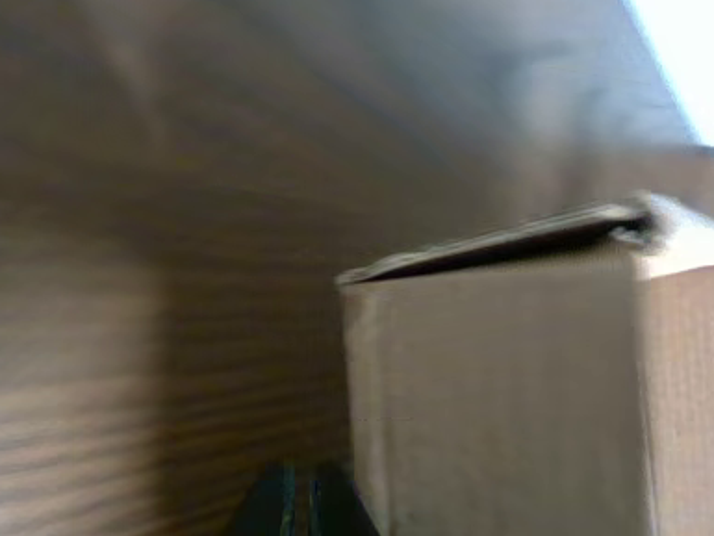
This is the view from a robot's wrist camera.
Along the camera's viewing axis, the spot at [269, 84] is 6.9 in out.
The camera's distance to the spot at [581, 199] comes out to 16.2 in.
Taking the spot at [62, 384] as the reference, the spot at [242, 156] is farther away by 1.6 in.
The spot at [52, 347] has a depth from the camera of 4.9 in.
Along the camera's viewing axis, the spot at [596, 197] is 17.1 in out.
The spot at [91, 171] is at a depth of 5.1 in.
Taking depth into account, the spot at [52, 347] and the spot at [581, 199] are 14.2 in apart.
